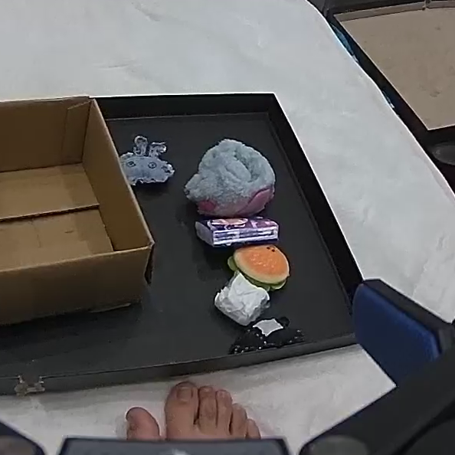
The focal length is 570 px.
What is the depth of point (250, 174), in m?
0.602
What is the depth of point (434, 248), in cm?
63.9
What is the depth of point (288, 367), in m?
0.515
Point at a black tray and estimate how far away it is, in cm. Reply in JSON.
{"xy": [176, 332], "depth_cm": 52.3}
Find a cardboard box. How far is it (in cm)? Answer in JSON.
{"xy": [53, 234], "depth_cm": 56.8}
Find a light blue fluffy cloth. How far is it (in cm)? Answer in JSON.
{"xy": [236, 179], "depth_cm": 59.2}
